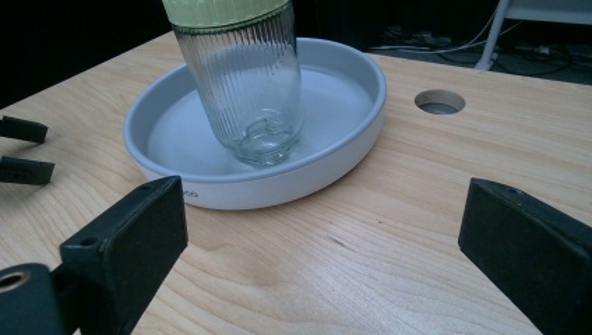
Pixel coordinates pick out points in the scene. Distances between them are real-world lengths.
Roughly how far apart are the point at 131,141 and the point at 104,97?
0.803 feet

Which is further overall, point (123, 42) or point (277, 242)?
point (123, 42)

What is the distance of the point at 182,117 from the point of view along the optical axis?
341 mm

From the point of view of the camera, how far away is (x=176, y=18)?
175mm

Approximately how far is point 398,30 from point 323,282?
1.986 meters

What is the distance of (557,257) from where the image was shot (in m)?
0.062

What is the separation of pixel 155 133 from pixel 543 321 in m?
0.329

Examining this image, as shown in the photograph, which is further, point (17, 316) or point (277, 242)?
point (277, 242)

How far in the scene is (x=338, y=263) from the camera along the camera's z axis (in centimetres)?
20.2

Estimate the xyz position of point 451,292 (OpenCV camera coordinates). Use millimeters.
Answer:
(93, 74, 179)

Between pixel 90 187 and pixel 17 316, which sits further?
pixel 90 187

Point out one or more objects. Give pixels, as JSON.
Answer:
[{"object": "glass jar", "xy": [245, 91]}]

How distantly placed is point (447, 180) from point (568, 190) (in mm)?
81

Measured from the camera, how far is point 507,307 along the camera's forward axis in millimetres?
169

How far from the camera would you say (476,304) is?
17.2 cm

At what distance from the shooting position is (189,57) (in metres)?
0.192

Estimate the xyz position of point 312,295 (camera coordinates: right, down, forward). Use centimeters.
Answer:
(1.0, 8.0, 18.9)

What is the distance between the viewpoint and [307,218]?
0.760 ft
